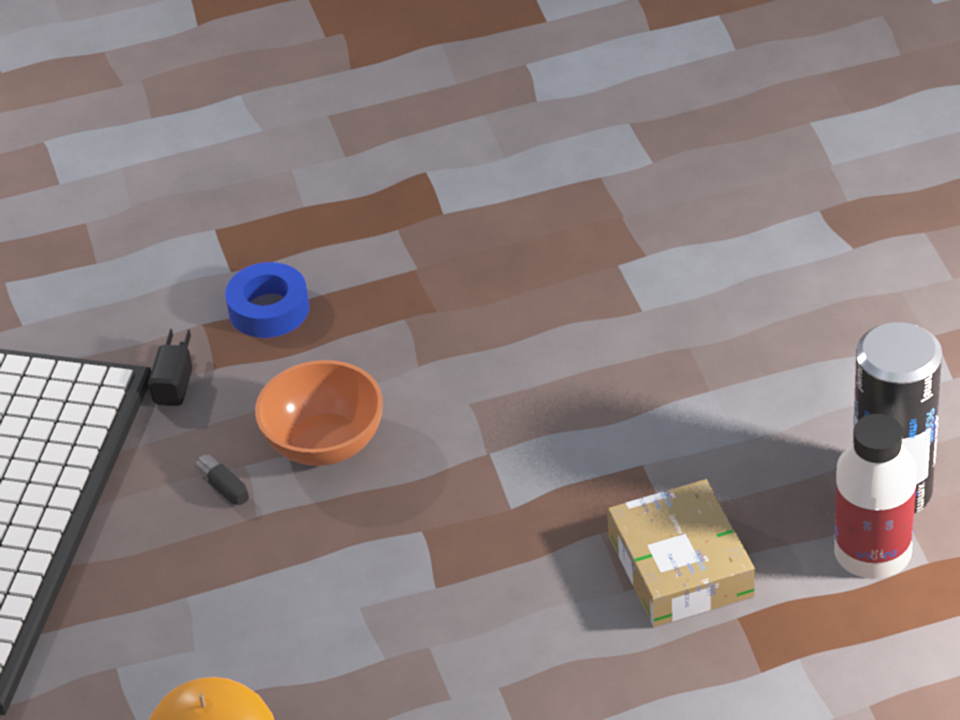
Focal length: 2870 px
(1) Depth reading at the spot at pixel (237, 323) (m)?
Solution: 2.02 meters.
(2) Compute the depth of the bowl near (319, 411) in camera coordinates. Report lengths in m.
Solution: 1.96 meters.
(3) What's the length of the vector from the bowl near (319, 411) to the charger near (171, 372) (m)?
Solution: 0.11 meters.
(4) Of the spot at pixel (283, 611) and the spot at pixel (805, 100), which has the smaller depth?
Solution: The spot at pixel (283, 611).
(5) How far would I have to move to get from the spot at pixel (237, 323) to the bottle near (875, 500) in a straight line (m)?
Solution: 0.50 meters.
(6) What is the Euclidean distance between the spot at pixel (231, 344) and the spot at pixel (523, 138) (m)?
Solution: 0.29 meters.
